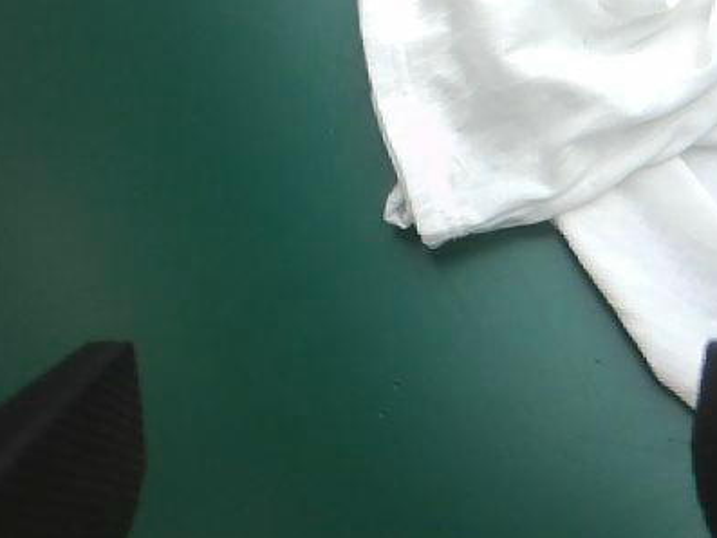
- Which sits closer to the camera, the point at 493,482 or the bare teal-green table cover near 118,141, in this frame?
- The point at 493,482, it seems.
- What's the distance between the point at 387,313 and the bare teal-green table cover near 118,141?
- roughly 6.9 inches
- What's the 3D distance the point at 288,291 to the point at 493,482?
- Just about 5.0 inches.
